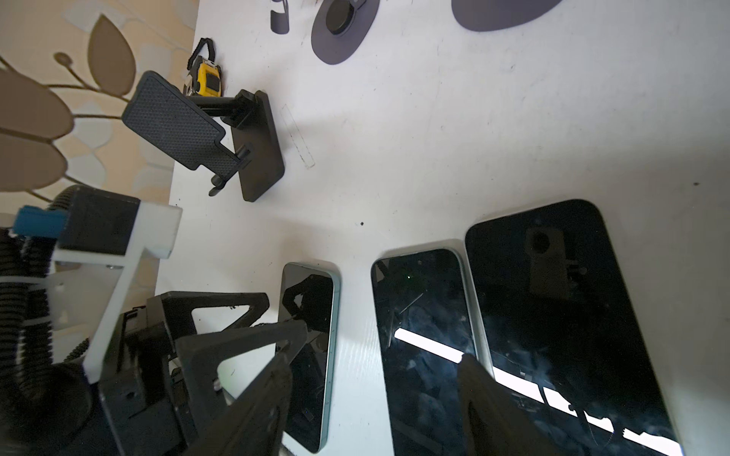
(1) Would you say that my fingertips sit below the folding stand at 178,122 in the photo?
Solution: Yes.
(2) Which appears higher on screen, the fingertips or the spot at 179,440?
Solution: The fingertips.
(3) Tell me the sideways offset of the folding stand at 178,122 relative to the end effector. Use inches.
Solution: Left: 6.9 inches.
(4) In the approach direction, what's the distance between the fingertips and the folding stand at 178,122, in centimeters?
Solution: Around 18.6 centimeters.
